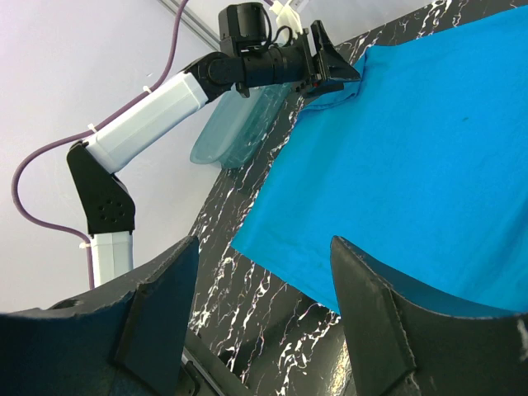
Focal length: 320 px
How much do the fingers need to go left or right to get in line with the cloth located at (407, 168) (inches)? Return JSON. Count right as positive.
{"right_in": 7.5}

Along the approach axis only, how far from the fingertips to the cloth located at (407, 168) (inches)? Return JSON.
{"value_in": 8.9}

